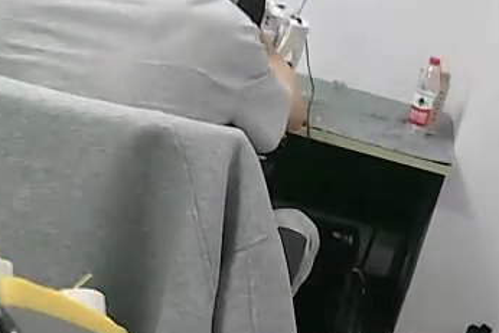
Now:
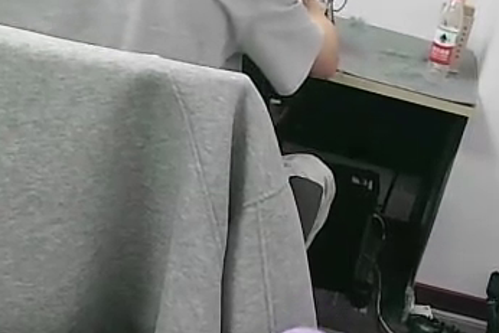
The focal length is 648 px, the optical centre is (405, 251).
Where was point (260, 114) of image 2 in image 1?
[253, 166]
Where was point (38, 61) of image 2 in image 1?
[53, 115]
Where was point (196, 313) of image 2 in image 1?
out of view
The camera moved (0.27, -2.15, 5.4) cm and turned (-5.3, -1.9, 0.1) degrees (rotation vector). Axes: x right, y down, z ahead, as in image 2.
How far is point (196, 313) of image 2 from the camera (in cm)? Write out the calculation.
Match in image 1: out of view, so can't triangulate
Estimated depth ≈ 68.8 cm
